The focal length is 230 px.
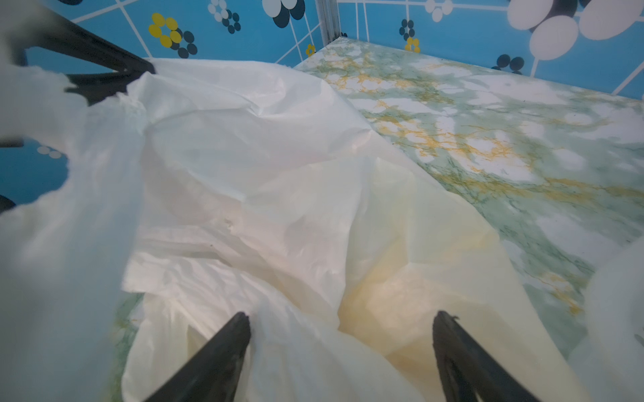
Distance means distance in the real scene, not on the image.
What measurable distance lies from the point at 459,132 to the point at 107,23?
0.547m

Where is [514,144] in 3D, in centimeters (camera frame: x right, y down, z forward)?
(21.8, -5.9, 28.2)

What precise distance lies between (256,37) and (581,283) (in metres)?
0.638

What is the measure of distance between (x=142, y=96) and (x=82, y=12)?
366 millimetres

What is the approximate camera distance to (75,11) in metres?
0.319

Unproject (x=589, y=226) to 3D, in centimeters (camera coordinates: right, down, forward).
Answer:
(23.6, 2.9, 21.3)

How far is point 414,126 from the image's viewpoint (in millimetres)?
331

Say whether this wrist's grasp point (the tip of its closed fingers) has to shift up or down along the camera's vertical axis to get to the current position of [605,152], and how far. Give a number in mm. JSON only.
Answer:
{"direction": "up", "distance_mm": 96}

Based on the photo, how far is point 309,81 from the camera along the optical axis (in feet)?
0.639

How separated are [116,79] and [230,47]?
0.409 metres

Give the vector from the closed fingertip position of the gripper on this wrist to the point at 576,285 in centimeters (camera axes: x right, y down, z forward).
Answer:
(19.9, 2.2, 9.4)

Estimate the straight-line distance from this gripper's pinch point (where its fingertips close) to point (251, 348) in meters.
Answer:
0.036

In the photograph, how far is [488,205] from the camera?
24.2 centimetres

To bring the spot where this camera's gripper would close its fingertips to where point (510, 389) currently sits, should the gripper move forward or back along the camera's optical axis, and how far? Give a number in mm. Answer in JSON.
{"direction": "back", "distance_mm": 35}

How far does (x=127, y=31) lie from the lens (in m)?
0.361

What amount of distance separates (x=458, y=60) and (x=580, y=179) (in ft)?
1.031

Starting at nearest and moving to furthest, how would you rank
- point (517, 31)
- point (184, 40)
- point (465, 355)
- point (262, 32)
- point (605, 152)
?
point (465, 355) → point (605, 152) → point (517, 31) → point (184, 40) → point (262, 32)

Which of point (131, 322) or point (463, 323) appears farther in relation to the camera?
point (131, 322)

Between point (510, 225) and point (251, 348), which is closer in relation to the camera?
point (251, 348)

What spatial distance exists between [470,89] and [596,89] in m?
0.180

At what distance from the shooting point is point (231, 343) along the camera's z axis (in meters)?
0.077

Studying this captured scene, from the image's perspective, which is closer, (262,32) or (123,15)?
(123,15)

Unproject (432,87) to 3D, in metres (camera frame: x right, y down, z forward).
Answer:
(0.154, -0.168, 0.377)

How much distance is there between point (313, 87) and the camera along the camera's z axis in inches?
7.65

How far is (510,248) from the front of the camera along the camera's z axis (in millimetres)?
214

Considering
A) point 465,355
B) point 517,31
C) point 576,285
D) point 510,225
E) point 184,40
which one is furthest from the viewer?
point 184,40

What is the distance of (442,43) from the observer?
44.9 cm
